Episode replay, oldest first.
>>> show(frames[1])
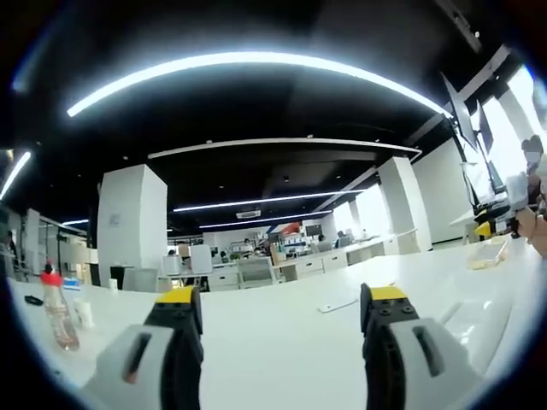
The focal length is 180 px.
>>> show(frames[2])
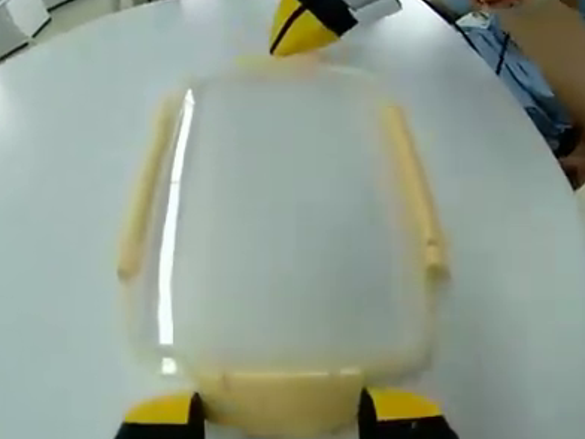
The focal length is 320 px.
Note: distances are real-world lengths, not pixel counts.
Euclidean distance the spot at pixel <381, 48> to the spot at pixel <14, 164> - 0.33 metres.
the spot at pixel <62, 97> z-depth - 0.22 metres.
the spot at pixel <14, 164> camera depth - 0.18 metres.
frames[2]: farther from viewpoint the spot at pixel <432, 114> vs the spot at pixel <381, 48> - The spot at pixel <381, 48>.
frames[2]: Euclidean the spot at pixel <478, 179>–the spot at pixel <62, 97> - 0.35 metres.
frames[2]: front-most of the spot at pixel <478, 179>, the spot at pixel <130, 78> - The spot at pixel <478, 179>.
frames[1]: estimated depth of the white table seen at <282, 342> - 0.30 metres.
